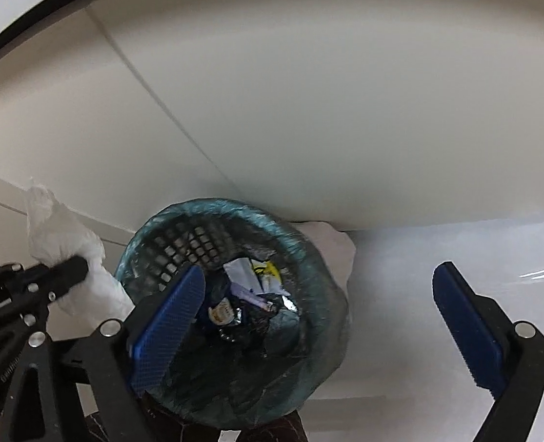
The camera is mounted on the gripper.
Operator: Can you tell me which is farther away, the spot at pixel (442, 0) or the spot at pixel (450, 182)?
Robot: It would be the spot at pixel (450, 182).
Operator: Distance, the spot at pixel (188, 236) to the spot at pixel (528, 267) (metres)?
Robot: About 0.961 m apart.
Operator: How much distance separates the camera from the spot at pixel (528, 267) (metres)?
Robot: Approximately 0.686 m.
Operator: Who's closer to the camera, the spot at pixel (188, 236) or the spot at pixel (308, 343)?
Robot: That's the spot at pixel (308, 343).
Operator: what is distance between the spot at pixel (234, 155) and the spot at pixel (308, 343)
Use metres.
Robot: They're about 0.209 m apart.
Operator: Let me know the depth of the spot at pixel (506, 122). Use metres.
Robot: 0.192 m from the camera.
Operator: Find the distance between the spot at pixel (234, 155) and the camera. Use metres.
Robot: The depth is 0.296 m.
